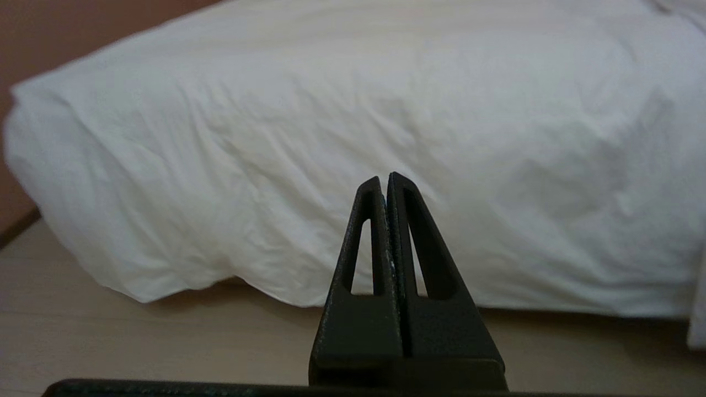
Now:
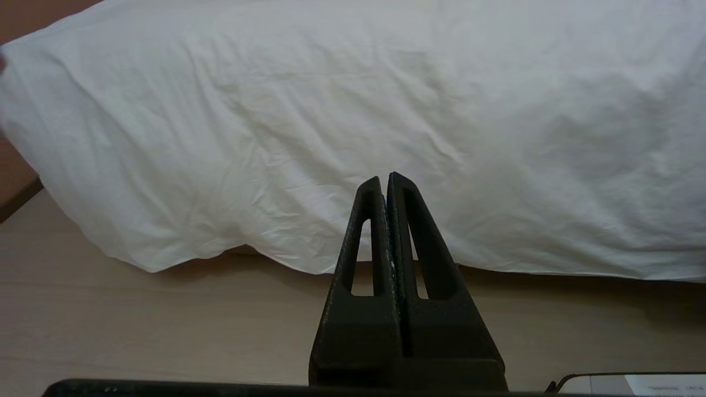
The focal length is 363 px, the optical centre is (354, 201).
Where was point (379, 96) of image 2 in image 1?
[360, 139]
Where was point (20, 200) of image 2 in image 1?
[19, 228]
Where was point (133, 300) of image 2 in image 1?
[124, 330]
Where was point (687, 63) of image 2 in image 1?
[639, 114]
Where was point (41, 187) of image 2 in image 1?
[38, 217]
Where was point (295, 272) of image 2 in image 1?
[284, 303]
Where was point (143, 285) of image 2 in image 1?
[134, 315]
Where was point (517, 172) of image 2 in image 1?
[490, 210]
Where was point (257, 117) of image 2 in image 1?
[247, 156]
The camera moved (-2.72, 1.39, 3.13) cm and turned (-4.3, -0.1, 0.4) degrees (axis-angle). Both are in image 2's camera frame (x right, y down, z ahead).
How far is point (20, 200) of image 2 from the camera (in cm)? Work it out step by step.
In image 1: (19, 228)
Lens distortion: small
With the camera's turn undone = (19, 228) rotated by (4.3, 0.1, -0.4) degrees = (21, 203)
Disparity in y = 203 - 200 = 3 px, too small to triangulate
Depth by eye ≈ 127.7 cm
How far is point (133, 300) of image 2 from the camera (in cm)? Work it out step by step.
In image 1: (124, 330)
Lens distortion: small
With the camera's turn undone = (124, 330) rotated by (4.3, 0.1, -0.4) degrees = (131, 301)
Disparity in x = 131 - 133 = -2 px, too small to triangulate
Depth by eye ≈ 92.6 cm
